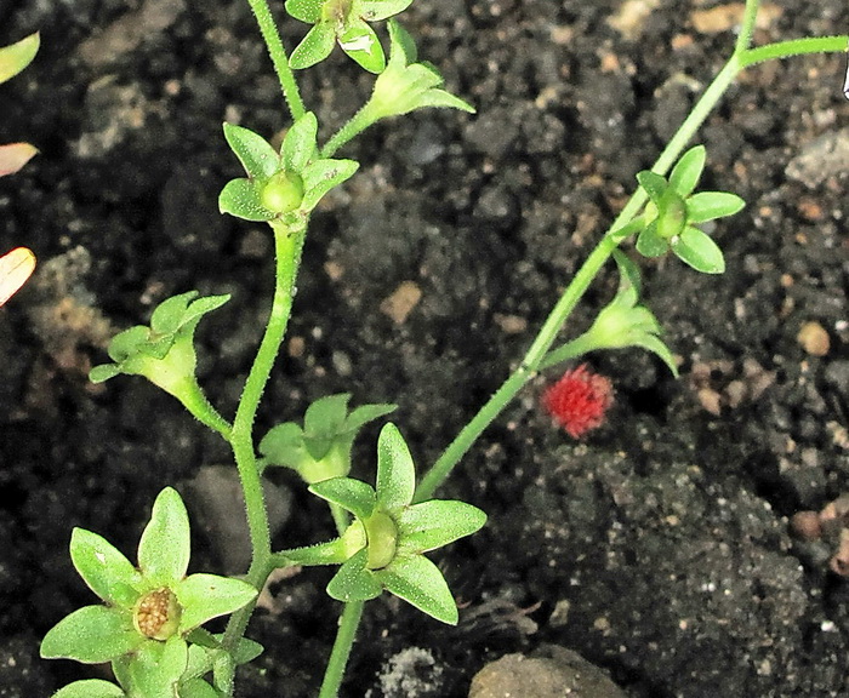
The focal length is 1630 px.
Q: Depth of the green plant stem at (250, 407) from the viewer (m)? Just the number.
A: 0.099
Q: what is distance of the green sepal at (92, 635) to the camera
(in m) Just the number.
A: 0.093
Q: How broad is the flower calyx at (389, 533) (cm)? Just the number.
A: 1.2
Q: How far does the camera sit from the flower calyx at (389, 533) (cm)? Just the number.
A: 9.6
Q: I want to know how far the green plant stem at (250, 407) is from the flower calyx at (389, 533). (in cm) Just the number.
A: 1.1
